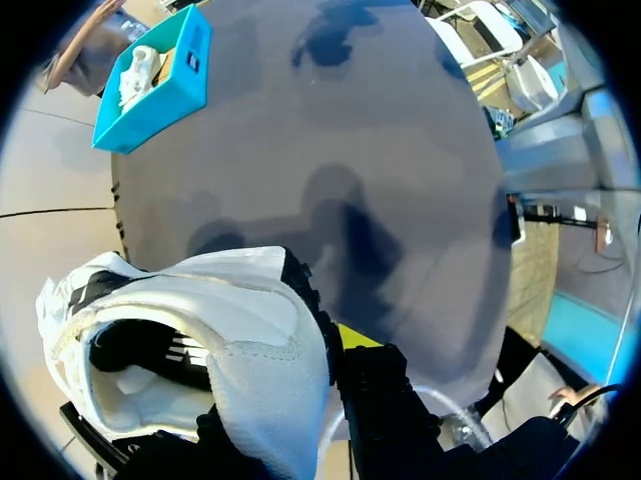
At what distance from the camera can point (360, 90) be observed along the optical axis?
0.338 meters

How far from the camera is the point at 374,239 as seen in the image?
37.4 centimetres

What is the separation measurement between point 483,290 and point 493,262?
69 millimetres

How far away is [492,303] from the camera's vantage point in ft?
1.242

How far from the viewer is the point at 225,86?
34.5 centimetres

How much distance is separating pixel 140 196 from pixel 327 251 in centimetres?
48.6

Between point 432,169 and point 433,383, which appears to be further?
point 433,383

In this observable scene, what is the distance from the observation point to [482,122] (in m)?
0.326

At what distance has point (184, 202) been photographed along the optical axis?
382 millimetres

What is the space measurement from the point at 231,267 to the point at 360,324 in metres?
0.351

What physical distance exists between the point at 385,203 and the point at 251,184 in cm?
24.8

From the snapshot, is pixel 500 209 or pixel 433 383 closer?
pixel 500 209

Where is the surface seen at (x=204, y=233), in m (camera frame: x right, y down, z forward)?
(-0.233, -0.023, 0.387)

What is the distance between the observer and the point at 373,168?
35.8 centimetres

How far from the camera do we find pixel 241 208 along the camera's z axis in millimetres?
378

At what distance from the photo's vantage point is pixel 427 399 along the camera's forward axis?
422 millimetres

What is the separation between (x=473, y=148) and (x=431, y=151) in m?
0.121

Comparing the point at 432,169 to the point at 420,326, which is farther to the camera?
the point at 420,326

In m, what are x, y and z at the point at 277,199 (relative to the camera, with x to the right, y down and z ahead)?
(-0.074, -0.082, 0.373)

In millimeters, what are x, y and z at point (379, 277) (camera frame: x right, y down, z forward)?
(112, 61, 383)

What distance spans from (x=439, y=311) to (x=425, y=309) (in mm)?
38
